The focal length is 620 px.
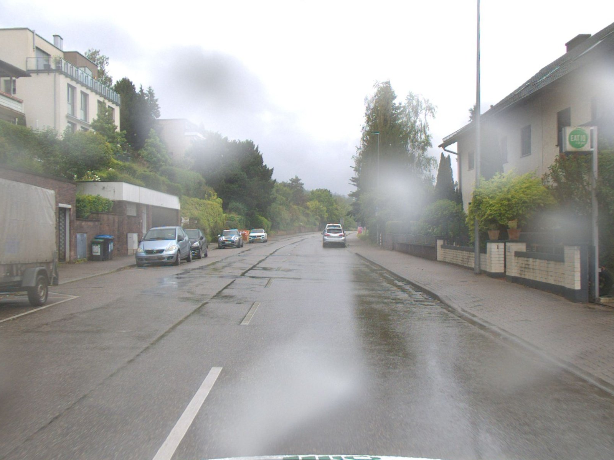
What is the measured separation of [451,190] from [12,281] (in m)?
35.0

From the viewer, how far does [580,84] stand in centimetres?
2297

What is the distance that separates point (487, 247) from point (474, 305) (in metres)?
7.60

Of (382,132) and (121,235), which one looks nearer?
(121,235)

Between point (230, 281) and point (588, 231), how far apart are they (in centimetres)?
928

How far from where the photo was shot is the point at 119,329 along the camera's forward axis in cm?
940

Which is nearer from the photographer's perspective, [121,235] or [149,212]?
[121,235]

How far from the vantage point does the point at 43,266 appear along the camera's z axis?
13051mm

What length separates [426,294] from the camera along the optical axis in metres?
14.8

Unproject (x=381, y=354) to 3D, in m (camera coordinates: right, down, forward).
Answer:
(0.90, 1.44, 7.53)

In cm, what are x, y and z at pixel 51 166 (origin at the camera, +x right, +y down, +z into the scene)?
(-1285, -307, 3104)

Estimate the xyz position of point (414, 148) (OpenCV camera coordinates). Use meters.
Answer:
(10.52, -7.62, 60.83)

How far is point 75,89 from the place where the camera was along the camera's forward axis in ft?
182

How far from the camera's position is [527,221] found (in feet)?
60.6

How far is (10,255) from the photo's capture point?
455 inches

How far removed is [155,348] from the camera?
25.8ft

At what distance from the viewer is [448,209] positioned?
30.0 metres

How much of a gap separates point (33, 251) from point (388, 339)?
7829mm

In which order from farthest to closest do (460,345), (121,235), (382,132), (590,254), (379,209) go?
(382,132)
(379,209)
(121,235)
(590,254)
(460,345)

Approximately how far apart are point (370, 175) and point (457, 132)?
2611cm

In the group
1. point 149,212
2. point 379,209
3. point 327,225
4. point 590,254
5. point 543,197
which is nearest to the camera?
point 590,254

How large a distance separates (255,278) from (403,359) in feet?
37.1
